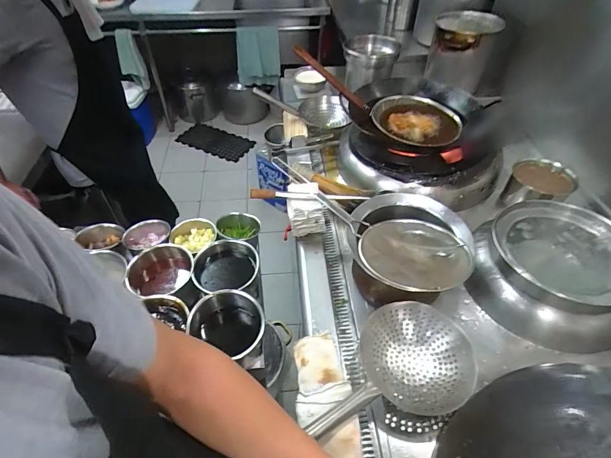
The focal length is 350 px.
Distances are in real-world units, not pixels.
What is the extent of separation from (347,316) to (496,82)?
1221 mm

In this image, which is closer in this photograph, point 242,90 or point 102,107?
point 102,107

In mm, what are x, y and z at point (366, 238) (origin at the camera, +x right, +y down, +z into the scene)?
(146, 24, 872)

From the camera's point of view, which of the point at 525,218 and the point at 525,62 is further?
the point at 525,62

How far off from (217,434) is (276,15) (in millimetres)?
2238

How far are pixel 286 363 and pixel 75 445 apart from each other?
1000 millimetres

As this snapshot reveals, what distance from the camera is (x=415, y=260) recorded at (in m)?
0.843

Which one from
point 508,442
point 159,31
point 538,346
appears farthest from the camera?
point 159,31

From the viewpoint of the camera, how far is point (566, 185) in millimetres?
1046

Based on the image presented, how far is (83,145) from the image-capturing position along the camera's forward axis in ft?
3.808

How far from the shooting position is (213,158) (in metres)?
2.620

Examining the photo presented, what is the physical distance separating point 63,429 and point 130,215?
135.9cm

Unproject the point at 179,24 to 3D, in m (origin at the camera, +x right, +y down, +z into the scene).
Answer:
(-0.727, -1.174, 1.985)

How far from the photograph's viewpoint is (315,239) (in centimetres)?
105.4

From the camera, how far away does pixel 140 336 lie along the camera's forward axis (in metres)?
0.287

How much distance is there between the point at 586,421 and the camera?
56.0cm

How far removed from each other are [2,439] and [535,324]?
1.001 m

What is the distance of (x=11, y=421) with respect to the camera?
147 millimetres

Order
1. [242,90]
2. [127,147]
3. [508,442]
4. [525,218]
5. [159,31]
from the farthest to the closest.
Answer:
1. [242,90]
2. [159,31]
3. [127,147]
4. [525,218]
5. [508,442]

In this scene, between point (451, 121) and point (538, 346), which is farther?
point (451, 121)

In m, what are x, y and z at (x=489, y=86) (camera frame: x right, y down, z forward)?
(0.764, -0.596, 1.534)

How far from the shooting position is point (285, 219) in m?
2.107

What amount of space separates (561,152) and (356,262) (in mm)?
1031
